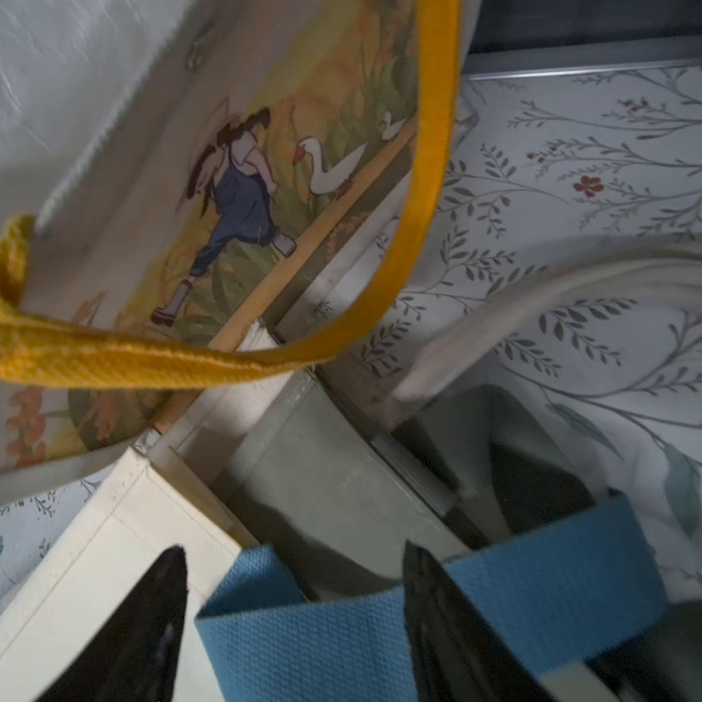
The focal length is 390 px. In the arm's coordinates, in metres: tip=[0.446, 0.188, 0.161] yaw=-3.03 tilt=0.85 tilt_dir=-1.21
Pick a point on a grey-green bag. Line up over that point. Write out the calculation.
Grey-green bag: pixel (319, 486)
Going straight down, the gripper lands at: (354, 537)
Error right in the image ≈ -0.016 m
Error up in the image ≈ 0.020 m
Image right, in the arm's axes = (cos(yaw), sin(yaw)) = (cos(-3.03), sin(-3.03)) = (-0.994, -0.111)
Image up, in the arm's axes = (-sin(yaw), cos(yaw)) = (0.111, -0.994)
Move = error right × image right + error up × image up = -0.016 × (-0.994, -0.111) + 0.020 × (0.111, -0.994) = (0.018, -0.018) m
Goal = tip + move = (0.446, 0.188) + (0.018, -0.018) = (0.464, 0.170) m
Distance to move = √(0.018² + (-0.018)²) = 0.025 m
Lined up before the move (within 0.02 m)? 0.025 ≥ 0.02, so no
